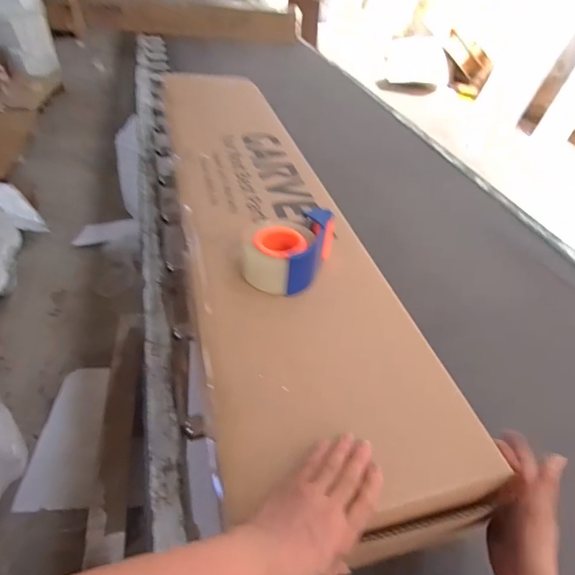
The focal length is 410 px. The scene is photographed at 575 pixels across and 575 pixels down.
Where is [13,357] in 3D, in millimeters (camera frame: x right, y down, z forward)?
(-1115, 286, 1704)

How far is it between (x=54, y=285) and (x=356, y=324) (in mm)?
1858

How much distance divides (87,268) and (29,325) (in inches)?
14.77

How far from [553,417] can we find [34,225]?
2289mm

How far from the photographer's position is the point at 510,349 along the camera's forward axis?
3.018ft

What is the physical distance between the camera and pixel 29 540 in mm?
1228

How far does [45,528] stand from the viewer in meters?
1.263

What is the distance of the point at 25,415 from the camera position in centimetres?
153.7

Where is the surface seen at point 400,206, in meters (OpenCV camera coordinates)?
(0.302, -0.216, 1.075)

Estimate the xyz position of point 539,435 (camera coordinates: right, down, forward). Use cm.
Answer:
(51.4, 30.1, 81.5)

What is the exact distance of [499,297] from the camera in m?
0.966

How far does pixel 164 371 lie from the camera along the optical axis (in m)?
0.697

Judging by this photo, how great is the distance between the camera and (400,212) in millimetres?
1065

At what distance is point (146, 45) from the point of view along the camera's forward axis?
7.653 feet

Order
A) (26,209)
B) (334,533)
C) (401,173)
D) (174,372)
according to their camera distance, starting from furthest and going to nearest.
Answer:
(26,209)
(401,173)
(174,372)
(334,533)

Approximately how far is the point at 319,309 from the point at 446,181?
0.682 m

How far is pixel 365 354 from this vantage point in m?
0.552

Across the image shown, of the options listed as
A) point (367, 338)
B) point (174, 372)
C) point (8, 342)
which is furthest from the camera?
point (8, 342)

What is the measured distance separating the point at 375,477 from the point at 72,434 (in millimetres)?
1395

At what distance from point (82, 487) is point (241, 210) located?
1.178 m

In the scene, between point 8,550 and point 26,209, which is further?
point 26,209

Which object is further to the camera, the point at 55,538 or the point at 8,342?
the point at 8,342

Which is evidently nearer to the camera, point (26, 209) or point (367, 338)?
point (367, 338)
